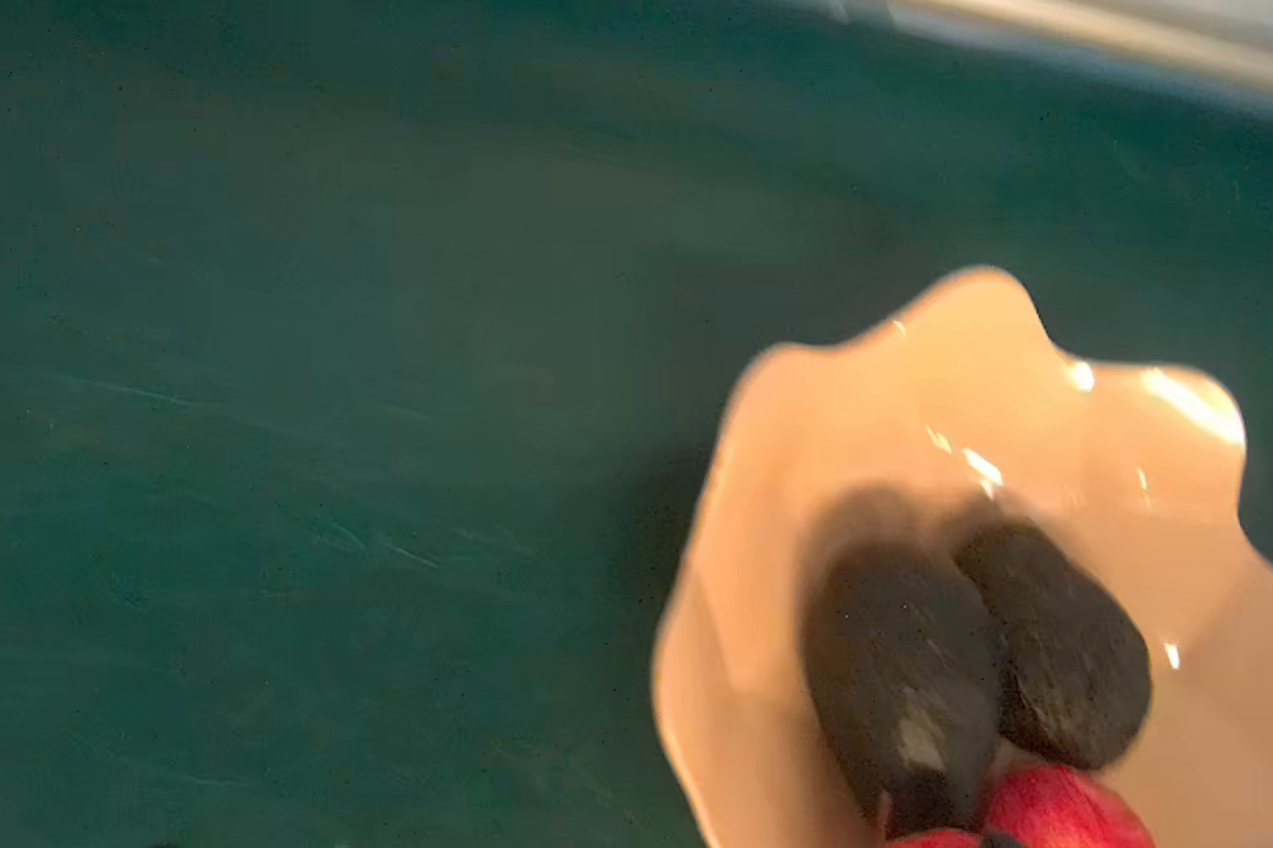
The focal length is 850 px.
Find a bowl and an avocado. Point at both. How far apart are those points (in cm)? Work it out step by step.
Bowl: at (909, 426), depth ~ 30.0 cm
Avocado: at (900, 642), depth ~ 25.2 cm
Offset across the image ~ 5.9 cm
Depth offset = 30.0 - 25.2 = 4.8 cm
Distance = sqrt(offset across the image**2 + depth offset**2) = sqrt(5.9**2 + 4.8**2) = 7.6 cm
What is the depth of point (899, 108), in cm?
38.1
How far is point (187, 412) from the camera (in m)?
0.280
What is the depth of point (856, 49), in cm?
38.4
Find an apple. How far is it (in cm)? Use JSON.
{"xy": [1077, 827], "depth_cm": 24.3}
